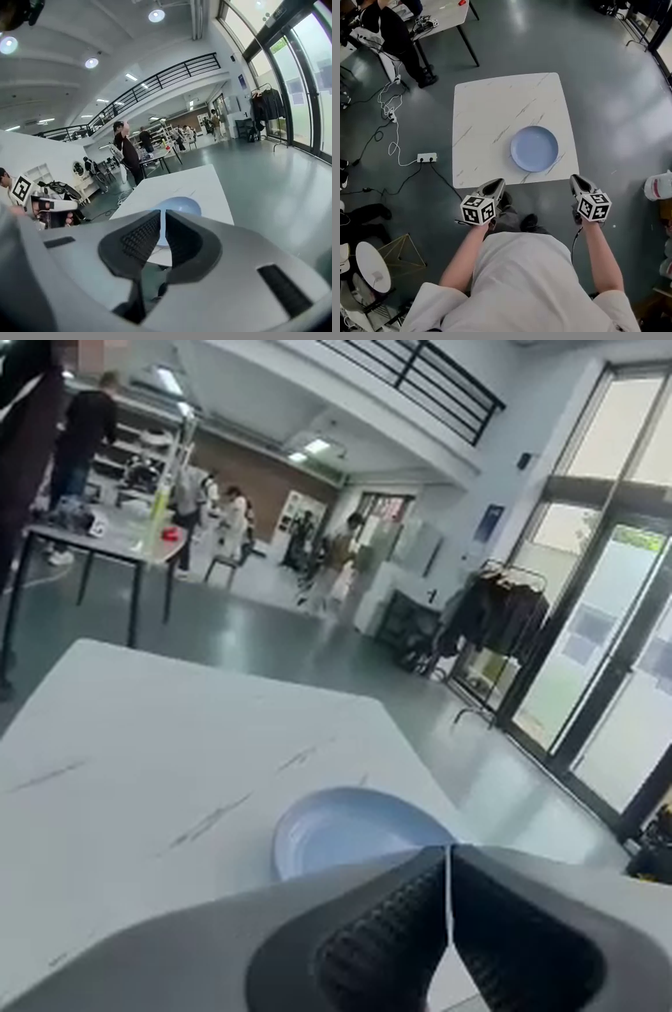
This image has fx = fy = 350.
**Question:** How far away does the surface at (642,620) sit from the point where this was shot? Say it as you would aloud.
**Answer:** Two hundred seven centimetres

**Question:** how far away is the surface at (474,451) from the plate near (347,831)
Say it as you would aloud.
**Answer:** Four hundred eighty-one centimetres

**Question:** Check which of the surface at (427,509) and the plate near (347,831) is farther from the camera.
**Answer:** The surface at (427,509)

